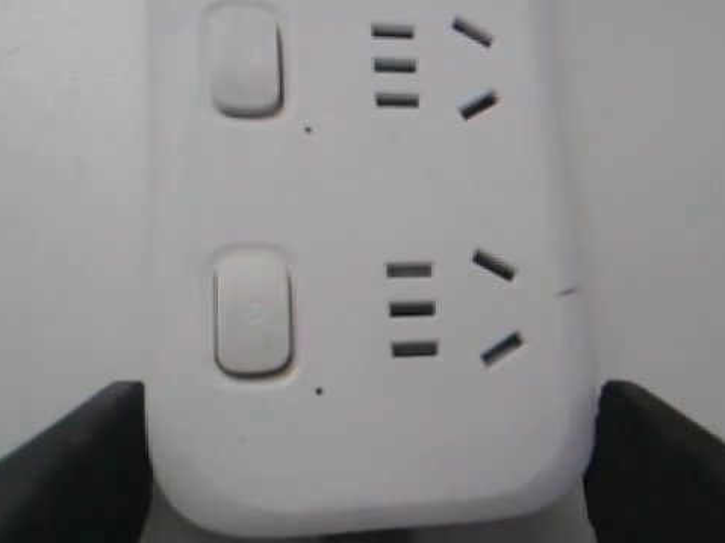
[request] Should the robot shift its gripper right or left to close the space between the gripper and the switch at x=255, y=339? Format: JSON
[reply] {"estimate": "left"}
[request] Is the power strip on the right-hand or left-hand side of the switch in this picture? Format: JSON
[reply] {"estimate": "right"}
